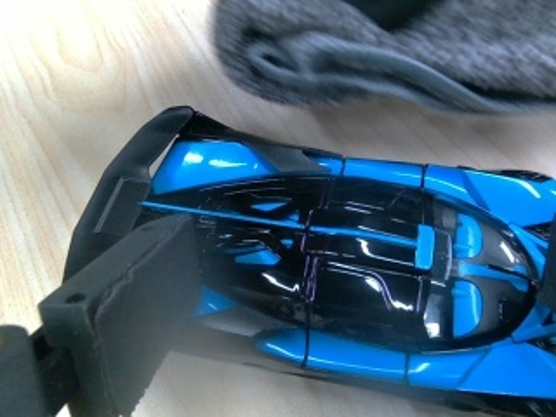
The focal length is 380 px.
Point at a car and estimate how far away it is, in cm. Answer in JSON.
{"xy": [370, 258], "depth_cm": 9.1}
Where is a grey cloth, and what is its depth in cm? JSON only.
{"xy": [487, 56], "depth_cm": 10.3}
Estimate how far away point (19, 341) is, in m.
0.051
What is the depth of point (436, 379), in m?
0.087
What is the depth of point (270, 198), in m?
0.103
